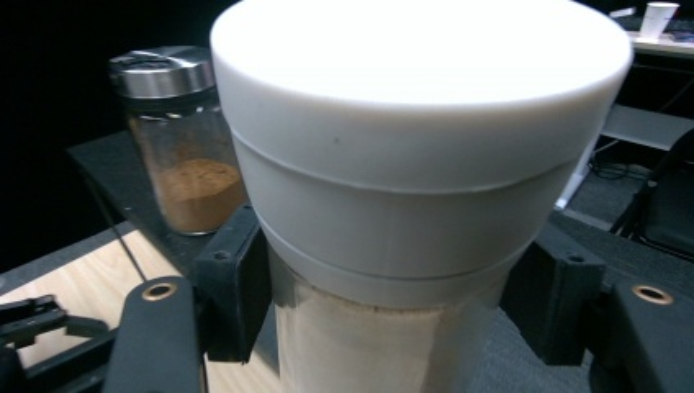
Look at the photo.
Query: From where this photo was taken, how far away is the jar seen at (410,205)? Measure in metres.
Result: 0.047 metres
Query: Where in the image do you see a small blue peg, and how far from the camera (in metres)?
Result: I'd need a view that shows the small blue peg, and this one doesn't.
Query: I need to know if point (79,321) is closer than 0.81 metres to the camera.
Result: yes
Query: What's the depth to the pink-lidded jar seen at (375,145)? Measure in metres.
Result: I can't spot any pink-lidded jar.
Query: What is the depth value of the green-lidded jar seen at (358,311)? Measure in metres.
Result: I can't answer that: there isn't a green-lidded jar in the photo.
